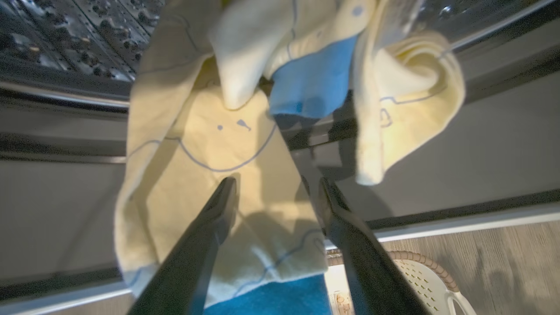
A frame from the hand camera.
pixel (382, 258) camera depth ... 2 in
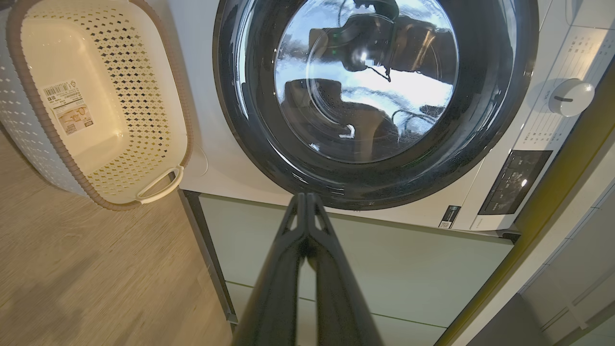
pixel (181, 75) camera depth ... 18 in
